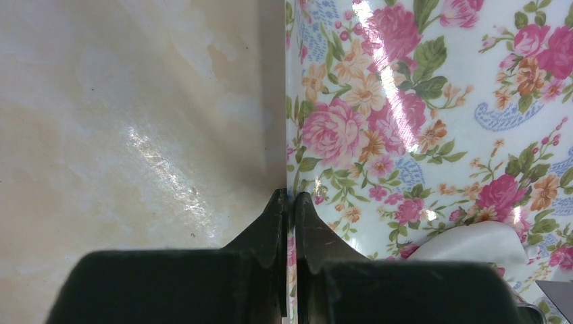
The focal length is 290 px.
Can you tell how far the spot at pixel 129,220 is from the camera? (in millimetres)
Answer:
Looks like 143 millimetres.
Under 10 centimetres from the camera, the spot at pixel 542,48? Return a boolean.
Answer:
false
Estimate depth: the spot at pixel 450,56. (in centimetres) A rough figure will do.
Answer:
Estimated at 13 centimetres.
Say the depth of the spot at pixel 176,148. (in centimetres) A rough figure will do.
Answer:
The spot at pixel 176,148 sits about 13 centimetres away.
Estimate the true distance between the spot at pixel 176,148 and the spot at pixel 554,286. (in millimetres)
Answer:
Roughly 268 millimetres in a straight line.
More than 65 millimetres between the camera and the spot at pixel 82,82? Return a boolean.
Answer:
true
